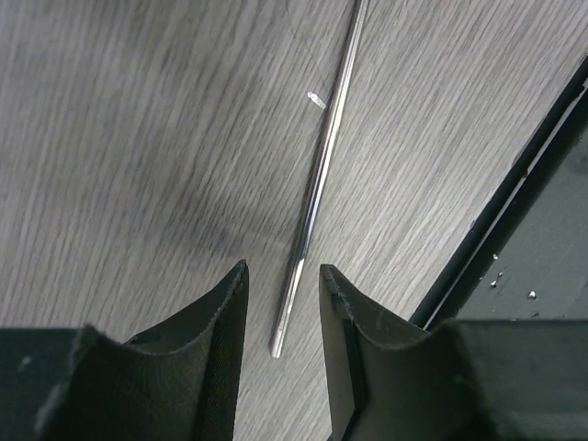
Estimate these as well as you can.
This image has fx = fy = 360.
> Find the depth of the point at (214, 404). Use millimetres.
73 mm
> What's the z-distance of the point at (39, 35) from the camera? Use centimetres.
11.6 cm
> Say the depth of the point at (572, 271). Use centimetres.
19.3 cm
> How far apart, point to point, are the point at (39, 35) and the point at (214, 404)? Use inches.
5.0 in
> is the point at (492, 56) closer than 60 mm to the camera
no
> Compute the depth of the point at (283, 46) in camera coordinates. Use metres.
0.130 m
